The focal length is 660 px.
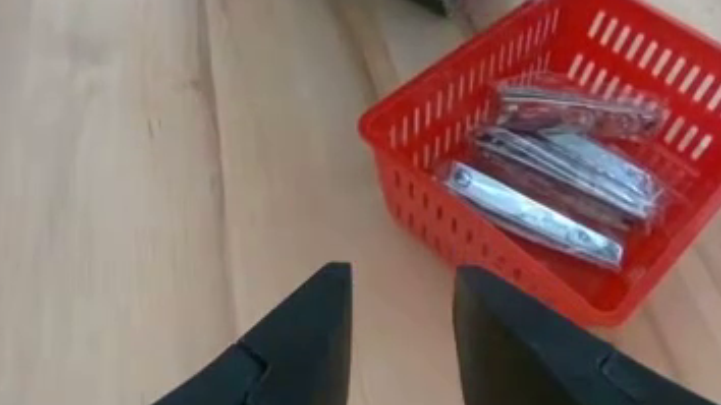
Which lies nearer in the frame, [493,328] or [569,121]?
[493,328]

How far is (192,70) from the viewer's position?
33.0 centimetres

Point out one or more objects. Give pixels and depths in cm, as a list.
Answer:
- red bin (573, 141): 29.9 cm

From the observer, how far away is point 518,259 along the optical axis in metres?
0.22

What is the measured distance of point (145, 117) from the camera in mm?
310

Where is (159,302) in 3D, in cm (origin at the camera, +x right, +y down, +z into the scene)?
(-7.7, 3.8, 25.6)

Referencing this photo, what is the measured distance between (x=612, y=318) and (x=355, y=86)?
17.8cm

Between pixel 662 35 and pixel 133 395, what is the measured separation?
0.867 feet

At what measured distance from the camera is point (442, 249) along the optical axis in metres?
0.26

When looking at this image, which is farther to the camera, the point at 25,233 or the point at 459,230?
the point at 25,233

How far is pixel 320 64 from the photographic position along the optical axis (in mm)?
338

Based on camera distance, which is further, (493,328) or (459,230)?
(459,230)

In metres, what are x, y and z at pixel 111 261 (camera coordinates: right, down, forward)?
(-0.100, 0.023, 0.265)

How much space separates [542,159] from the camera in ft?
0.95

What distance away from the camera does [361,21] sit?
0.36 meters

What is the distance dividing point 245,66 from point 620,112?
7.16 inches

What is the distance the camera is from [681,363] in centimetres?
25.6

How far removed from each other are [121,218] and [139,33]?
4.62 inches
